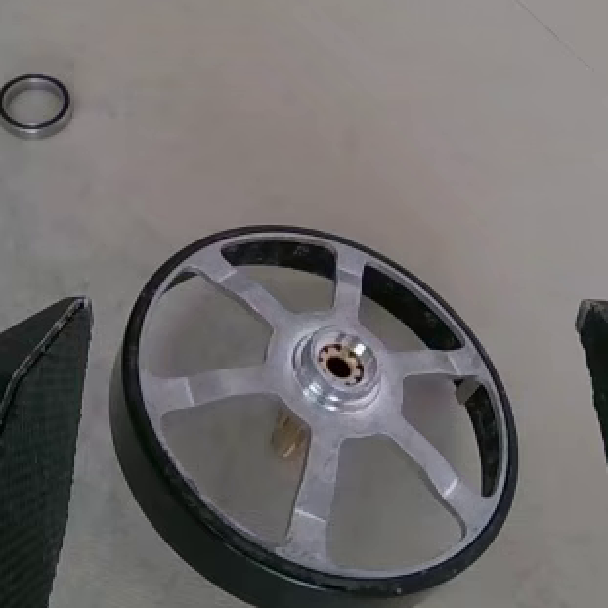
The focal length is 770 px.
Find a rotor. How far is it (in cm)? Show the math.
Position in the image: (315, 421)
Opposite edges: (179, 253), (430, 587)
Size in the image = √((430 - 179)² + (587 - 253)²) = 418 px
Actual size ≈ 6.9 cm
Depth = focal length × actual size / size in the image = 770 × 6.9 / 418 = 12.7 cm
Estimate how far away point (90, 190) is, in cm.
18.5
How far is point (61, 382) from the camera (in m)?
0.092
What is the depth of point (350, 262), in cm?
14.5
